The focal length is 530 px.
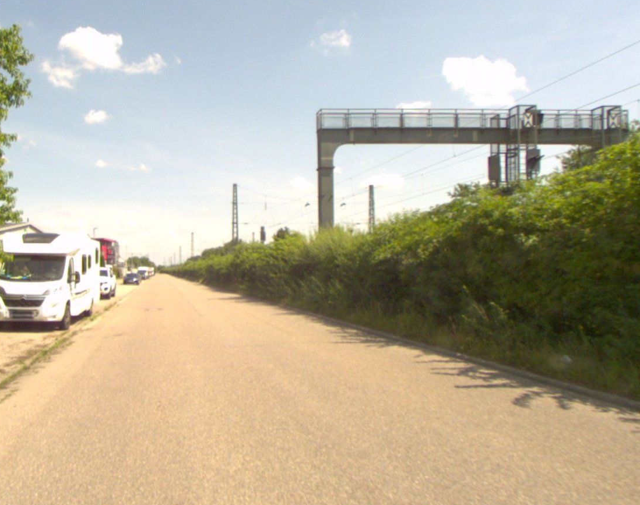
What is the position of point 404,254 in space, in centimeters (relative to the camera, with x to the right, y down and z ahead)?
(173, 8, 1330)

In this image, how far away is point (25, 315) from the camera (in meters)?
11.9

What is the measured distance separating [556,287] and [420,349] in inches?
102

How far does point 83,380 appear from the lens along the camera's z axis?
7.65m

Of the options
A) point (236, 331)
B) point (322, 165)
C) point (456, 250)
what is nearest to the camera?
point (456, 250)

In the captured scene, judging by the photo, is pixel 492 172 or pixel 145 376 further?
pixel 492 172

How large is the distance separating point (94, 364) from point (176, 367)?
167 cm

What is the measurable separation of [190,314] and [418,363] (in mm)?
11317

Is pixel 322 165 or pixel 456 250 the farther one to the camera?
pixel 322 165

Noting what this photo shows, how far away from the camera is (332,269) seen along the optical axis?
59.3 feet

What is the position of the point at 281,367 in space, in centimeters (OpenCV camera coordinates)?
(-72, 190, 878)

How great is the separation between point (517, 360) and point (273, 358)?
3.80 m

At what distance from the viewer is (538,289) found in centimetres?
925

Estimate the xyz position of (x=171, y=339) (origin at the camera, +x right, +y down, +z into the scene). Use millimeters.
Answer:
(-3618, 2087, 12153)

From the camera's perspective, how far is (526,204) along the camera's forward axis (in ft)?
33.7

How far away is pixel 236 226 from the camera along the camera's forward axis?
58.4 m

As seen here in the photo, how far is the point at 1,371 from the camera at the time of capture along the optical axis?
7.99m

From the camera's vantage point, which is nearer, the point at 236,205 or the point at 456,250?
the point at 456,250

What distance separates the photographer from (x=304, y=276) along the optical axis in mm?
22553

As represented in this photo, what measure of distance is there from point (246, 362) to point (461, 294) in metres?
4.44

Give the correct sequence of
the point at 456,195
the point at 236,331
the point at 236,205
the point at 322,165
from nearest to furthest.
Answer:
1. the point at 236,331
2. the point at 322,165
3. the point at 236,205
4. the point at 456,195

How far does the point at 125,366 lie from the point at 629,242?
7.45 meters

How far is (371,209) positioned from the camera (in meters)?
63.0
